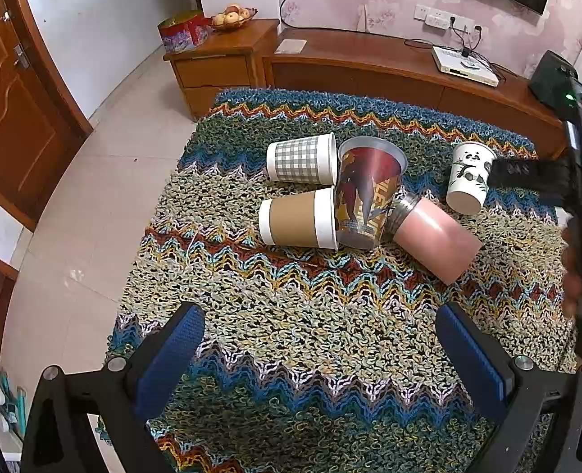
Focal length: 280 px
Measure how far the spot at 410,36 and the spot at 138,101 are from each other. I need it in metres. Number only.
1.878
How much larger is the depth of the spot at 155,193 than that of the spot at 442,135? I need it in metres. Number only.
0.848
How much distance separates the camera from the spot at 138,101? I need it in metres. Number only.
1.671
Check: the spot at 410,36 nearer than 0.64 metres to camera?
no
